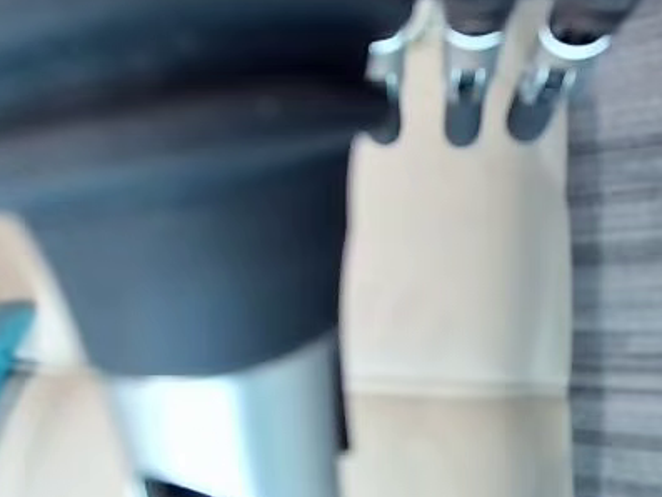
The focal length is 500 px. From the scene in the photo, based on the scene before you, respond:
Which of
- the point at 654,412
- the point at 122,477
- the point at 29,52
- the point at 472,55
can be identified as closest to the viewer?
the point at 29,52

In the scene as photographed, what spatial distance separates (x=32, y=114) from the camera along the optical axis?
0.146 ft

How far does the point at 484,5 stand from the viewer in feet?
0.290

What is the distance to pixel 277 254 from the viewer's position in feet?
0.160

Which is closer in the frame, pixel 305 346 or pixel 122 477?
pixel 305 346

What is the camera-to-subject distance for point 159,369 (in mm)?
52

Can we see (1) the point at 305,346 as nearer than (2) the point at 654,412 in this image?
Yes

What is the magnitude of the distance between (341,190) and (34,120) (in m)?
0.031

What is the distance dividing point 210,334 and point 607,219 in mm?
606

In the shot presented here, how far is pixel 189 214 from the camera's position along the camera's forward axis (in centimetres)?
4.5

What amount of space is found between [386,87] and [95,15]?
33 millimetres

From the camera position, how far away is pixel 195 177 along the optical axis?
43 millimetres

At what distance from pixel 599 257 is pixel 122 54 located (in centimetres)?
60.7

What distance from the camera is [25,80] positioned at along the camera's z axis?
43 mm

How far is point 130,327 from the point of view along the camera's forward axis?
0.051 m

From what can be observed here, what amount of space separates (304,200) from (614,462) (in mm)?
597

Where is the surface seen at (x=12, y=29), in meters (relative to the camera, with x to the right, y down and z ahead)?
(-0.024, -0.017, 0.041)

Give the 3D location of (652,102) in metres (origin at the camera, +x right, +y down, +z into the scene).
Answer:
(0.379, -0.173, 0.554)

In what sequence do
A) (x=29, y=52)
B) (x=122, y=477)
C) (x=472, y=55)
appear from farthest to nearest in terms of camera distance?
(x=122, y=477) → (x=472, y=55) → (x=29, y=52)

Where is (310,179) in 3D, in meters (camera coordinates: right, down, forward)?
(-0.002, -0.007, 0.051)

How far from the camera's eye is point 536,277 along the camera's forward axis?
34.4cm

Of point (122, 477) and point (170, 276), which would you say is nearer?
point (170, 276)
